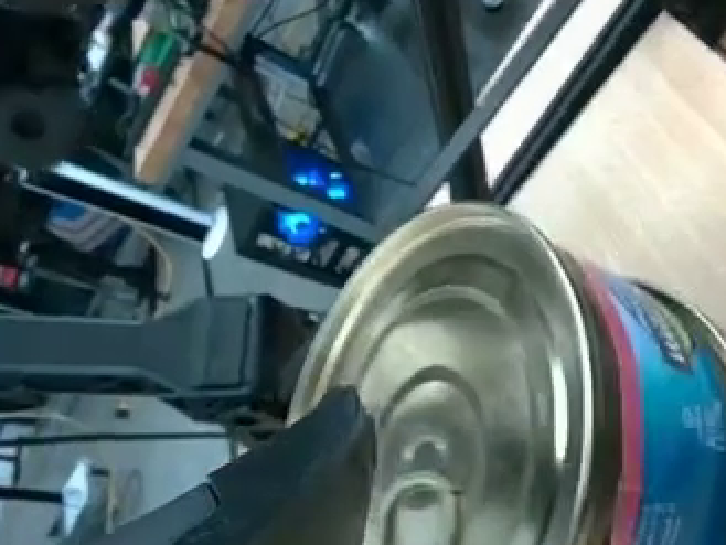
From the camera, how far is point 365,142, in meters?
Somewhere near 2.322 m.
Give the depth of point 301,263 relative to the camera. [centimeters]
I'd estimate 222.5 cm.
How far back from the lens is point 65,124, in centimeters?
I'd say 19.8 cm.
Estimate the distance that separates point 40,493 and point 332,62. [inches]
Roughly 130.7 in.
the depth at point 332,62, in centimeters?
Estimated at 271.7 cm.
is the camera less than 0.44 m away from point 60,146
Yes
